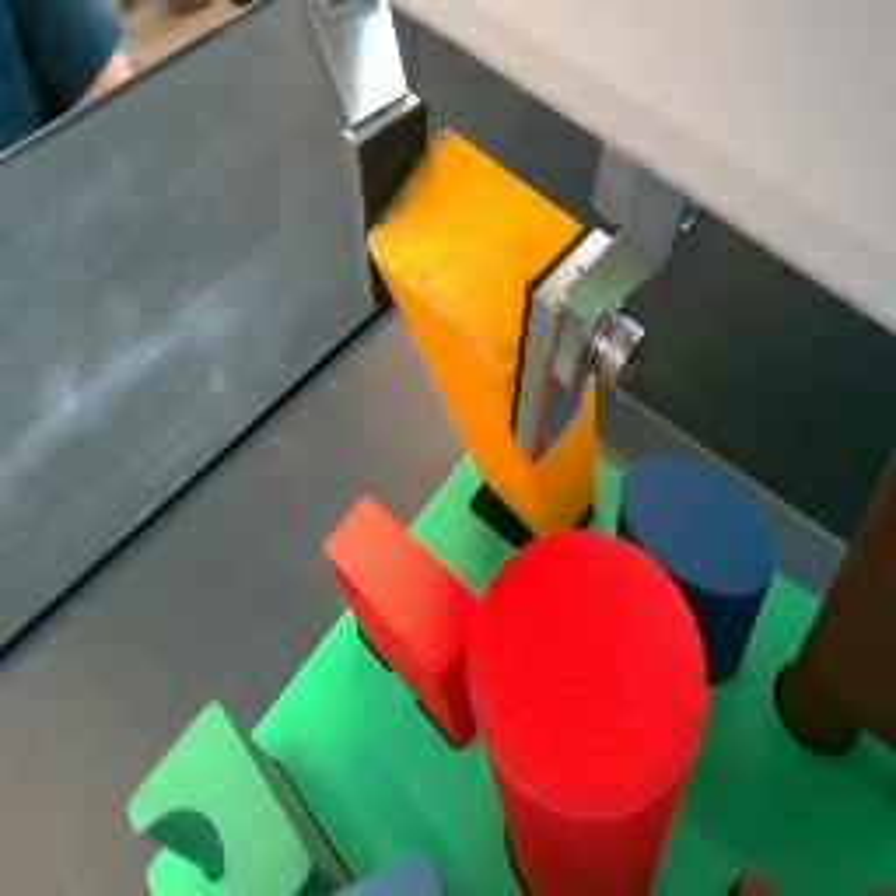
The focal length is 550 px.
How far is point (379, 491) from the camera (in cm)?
35.1
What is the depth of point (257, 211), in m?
0.420
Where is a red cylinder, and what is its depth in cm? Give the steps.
Pixel: (589, 666)
Edges: (477, 714), (701, 714)
Size in the image = 701 − 477 = 224 px
Real size ≈ 4.5 cm
Distance from the camera = focal length × real size ÷ size in the image = 550 × 4.5 ÷ 224 = 11.0 cm
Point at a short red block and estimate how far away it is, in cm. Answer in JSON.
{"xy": [407, 607], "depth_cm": 18.8}
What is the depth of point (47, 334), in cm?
36.7
